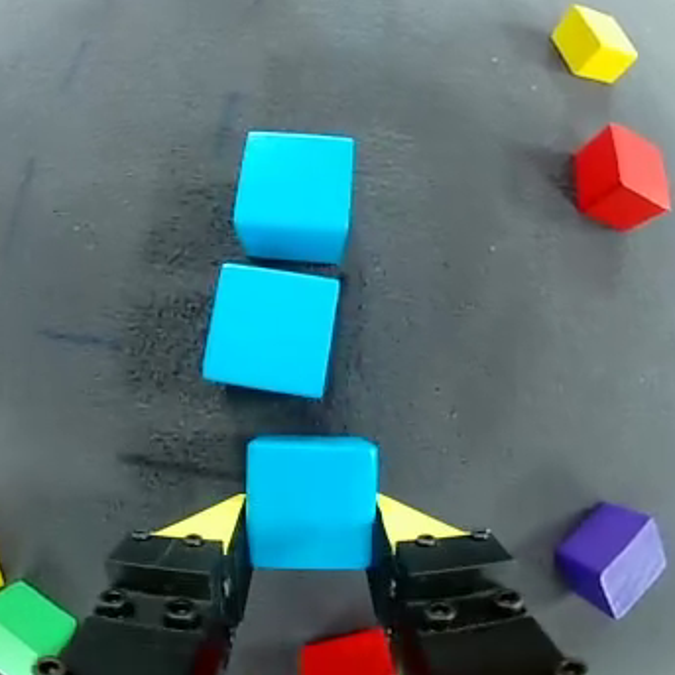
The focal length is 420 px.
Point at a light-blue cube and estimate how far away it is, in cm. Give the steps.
Pixel: (270, 339)
Endpoints: (211, 320), (332, 340)
Apparent size = √((332 - 211)² + (340 - 320)²) = 123 px
Physical size ≈ 3.0 cm
Depth = focal length × physical size / apparent size = 420 × 3.0 / 123 = 10.2 cm
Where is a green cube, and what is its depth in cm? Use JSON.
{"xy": [20, 628], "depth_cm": 9.3}
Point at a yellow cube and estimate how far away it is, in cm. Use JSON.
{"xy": [597, 50], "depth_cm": 12.3}
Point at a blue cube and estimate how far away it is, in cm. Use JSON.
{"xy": [292, 215], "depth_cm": 10.4}
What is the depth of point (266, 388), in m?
0.100
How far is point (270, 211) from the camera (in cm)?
10.4
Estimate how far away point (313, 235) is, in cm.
10.7
